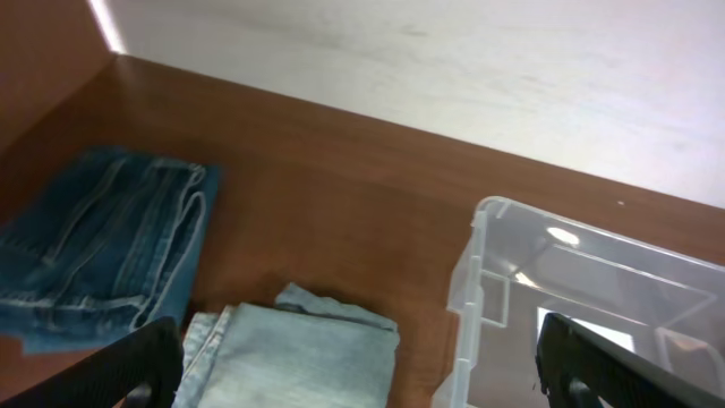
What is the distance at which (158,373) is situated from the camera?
3.30 inches

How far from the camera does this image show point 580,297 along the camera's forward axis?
0.487m

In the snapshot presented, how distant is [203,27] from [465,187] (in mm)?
505

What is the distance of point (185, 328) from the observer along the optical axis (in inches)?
16.10

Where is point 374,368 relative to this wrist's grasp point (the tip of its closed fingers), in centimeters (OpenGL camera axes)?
(1.2, -13.1, -27.4)

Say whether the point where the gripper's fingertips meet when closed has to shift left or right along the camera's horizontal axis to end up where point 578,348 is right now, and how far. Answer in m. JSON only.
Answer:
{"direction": "right", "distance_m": 0.047}

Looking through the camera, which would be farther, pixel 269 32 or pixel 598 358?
pixel 269 32

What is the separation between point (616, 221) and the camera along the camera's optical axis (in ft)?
1.958

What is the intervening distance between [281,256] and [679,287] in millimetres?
476

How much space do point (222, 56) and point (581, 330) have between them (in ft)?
2.279

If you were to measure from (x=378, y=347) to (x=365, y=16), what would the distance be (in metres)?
0.447

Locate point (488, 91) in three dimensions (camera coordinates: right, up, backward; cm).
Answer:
(19.8, 17.9, -57.9)

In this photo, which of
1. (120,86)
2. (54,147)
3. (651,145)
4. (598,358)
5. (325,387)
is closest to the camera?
(598,358)

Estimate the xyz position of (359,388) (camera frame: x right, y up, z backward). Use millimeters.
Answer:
(-4, -179, -358)

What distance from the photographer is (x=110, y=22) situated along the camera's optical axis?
0.635 meters

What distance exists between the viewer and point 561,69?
0.526m

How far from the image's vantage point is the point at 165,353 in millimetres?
87

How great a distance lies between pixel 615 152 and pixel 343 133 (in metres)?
0.458

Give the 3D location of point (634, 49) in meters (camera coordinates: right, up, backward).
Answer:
(0.360, 0.206, -0.483)

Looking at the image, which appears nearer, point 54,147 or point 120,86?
point 54,147

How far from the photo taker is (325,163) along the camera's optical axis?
58.5 cm

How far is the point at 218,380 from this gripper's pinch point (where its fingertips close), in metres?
0.319

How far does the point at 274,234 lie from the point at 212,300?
0.375 feet

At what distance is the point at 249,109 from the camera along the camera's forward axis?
63.4 cm

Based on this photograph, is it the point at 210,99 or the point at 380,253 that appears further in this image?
the point at 210,99

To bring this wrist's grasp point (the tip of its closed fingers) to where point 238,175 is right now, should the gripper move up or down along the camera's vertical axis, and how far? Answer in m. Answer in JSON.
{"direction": "up", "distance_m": 0.078}

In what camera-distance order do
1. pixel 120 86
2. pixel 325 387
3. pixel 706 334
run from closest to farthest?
pixel 325 387
pixel 706 334
pixel 120 86
